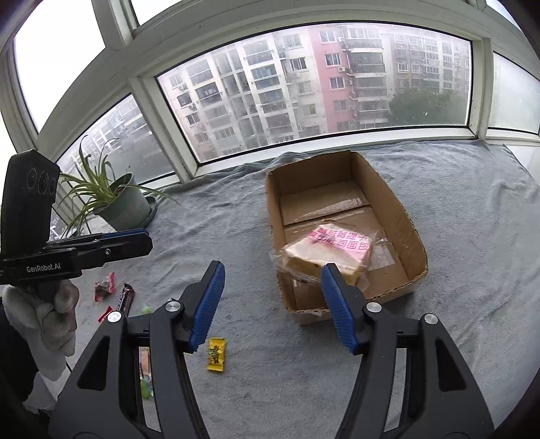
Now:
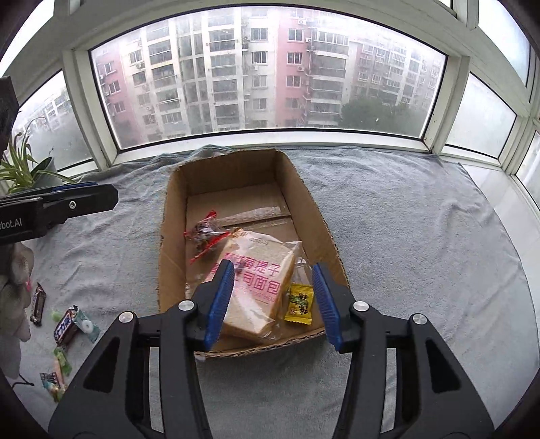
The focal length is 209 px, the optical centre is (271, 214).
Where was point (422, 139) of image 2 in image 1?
[467, 126]
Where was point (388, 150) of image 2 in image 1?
[440, 140]
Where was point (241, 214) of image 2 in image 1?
[329, 207]
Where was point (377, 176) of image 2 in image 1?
[434, 165]
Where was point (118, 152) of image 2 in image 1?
[198, 165]
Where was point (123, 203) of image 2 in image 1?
[215, 208]
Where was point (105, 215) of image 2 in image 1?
[197, 220]
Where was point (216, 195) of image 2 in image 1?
[304, 193]
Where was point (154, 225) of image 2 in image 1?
[250, 223]
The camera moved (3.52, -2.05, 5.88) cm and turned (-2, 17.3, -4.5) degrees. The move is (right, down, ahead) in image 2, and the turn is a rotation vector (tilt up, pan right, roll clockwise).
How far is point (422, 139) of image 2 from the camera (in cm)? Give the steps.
Match in image 1: (467, 126)
Lens distortion: too large to triangulate
Depth by eye ~ 46.1 cm
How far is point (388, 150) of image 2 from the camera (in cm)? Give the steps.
Match in image 1: (440, 140)
Lens distortion: too large to triangulate
Depth by eye ~ 43.7 cm
